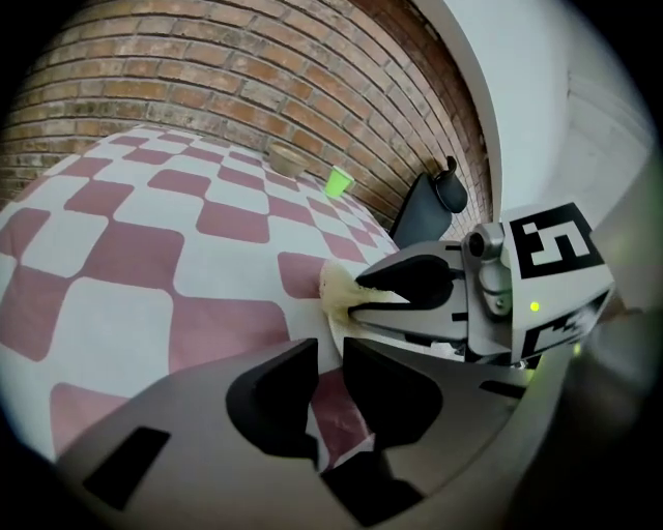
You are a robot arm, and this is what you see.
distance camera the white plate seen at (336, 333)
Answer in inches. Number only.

5.6

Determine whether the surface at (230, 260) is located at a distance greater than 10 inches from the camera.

no

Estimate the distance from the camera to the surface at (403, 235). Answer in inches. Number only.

25.5

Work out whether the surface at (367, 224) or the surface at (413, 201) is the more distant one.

surface at (413, 201)

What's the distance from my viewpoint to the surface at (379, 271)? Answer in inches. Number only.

6.2

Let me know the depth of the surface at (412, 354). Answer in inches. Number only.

2.5

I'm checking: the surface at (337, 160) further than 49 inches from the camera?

no

